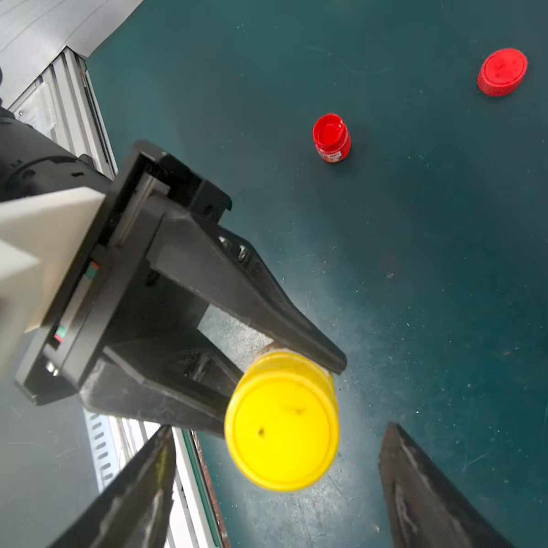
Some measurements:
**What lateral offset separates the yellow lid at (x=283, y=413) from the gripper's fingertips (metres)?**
0.003 m to the right

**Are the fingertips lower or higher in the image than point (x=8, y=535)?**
higher

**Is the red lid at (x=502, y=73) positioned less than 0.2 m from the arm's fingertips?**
no

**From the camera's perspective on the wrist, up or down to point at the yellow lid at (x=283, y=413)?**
up

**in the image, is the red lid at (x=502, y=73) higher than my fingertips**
yes

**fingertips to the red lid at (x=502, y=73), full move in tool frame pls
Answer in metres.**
0.196 m to the right, 0.110 m up and 0.245 m forward

